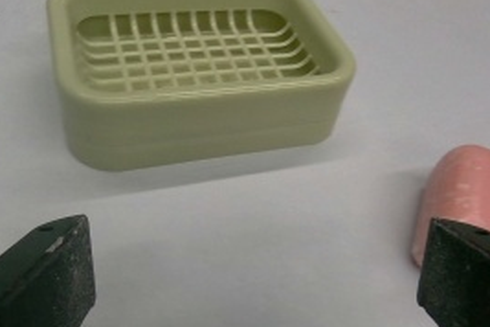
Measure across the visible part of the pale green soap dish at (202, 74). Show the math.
Physical span: about 11.1 cm
Opposite edges: (57, 81), (349, 81)
Apparent span = 349 - 57 = 292 px
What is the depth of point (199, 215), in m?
0.151
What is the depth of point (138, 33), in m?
0.184
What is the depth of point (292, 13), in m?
0.194
